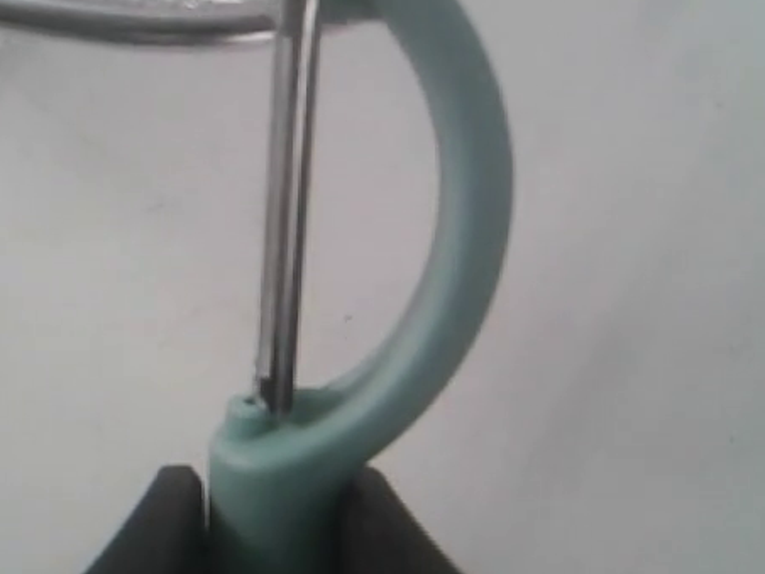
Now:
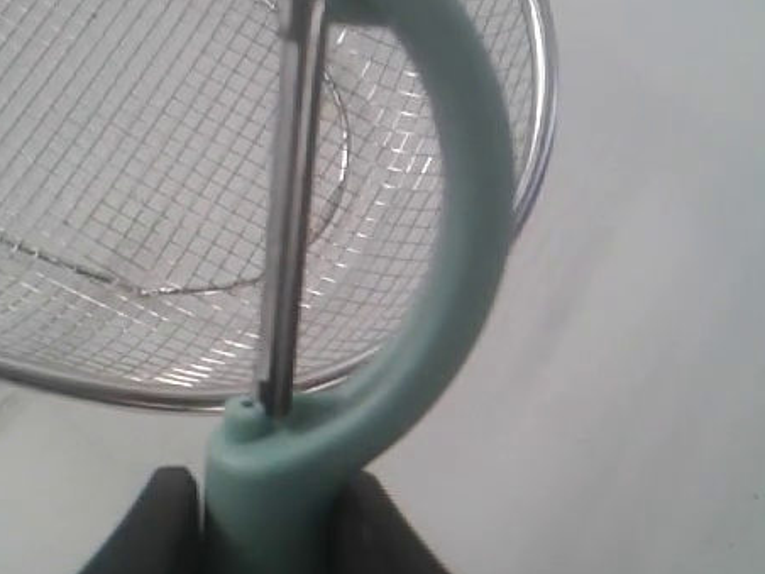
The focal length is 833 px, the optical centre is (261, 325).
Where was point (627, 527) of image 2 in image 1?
[758, 232]
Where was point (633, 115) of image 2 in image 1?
out of view
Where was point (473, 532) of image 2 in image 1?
[563, 244]
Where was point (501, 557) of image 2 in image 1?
[598, 273]
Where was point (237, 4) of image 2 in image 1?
out of view
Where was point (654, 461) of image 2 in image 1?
out of view
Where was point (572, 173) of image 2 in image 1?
out of view
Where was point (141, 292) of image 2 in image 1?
out of view
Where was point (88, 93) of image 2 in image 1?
out of view
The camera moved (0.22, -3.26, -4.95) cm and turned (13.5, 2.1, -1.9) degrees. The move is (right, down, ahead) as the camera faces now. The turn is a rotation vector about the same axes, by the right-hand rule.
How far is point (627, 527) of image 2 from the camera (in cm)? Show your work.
Match in image 1: (758, 232)
Lens distortion: small
With the camera's turn undone = (758, 232) rotated by (-13.5, -2.1, 1.9) degrees = (719, 445)
Shift in x = 719 - 627 = 92 px
Pixels from centre = 719 - 261 = 458 px
Depth = (focal length × move right - pixels from centre × move ahead) / shift = (833 × 0.22 - 458 × (-4.95)) / 92 = (183.26 - (-2267.1)) / 92 = 2450.36 / 92 = 26.6 cm
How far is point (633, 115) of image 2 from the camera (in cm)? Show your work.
Match in image 1: out of view, so can't triangulate
Depth by eye ≈ 29.9 cm
